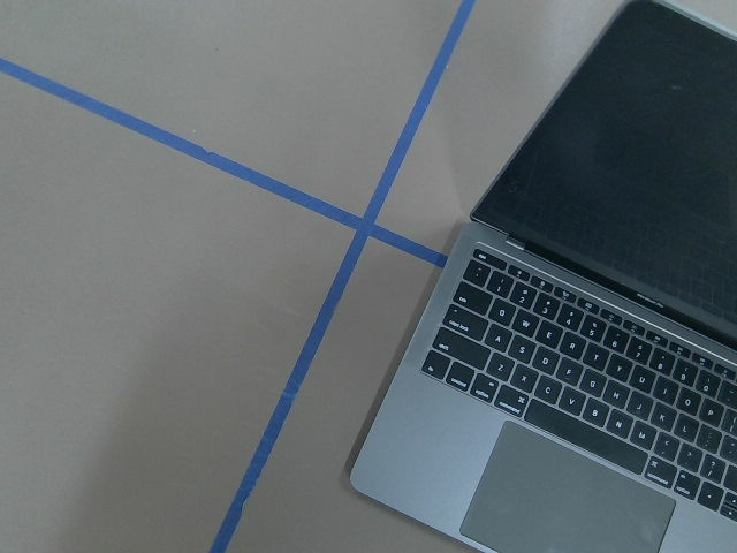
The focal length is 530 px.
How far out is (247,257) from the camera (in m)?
0.400

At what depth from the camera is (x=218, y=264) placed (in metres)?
0.398

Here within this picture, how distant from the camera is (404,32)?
434mm

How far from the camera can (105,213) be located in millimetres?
399

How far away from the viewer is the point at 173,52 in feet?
1.375

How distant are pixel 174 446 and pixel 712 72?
38.4 cm

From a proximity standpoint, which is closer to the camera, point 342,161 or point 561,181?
point 561,181

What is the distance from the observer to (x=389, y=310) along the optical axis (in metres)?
0.402

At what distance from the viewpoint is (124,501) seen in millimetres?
371

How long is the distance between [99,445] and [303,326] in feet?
0.539

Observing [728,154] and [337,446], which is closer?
[728,154]

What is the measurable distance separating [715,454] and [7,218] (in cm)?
55.5

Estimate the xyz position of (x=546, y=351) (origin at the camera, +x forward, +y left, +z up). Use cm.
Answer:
(40.0, -13.3, -5.5)

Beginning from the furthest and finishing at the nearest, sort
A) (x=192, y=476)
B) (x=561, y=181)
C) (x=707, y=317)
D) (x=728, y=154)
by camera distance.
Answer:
(x=707, y=317)
(x=192, y=476)
(x=561, y=181)
(x=728, y=154)

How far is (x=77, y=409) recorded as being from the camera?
0.378 m

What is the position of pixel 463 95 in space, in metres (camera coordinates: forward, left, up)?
(0.429, -0.076, 0.148)

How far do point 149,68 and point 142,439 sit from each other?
281 millimetres

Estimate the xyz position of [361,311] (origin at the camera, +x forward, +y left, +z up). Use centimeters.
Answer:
(40.0, 0.6, -2.5)

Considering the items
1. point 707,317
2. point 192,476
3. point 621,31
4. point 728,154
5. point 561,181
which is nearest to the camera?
point 621,31

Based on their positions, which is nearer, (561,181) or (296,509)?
(561,181)

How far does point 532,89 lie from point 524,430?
0.269 m

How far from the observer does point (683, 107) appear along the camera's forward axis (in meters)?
0.254

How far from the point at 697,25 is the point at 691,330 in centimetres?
27.3
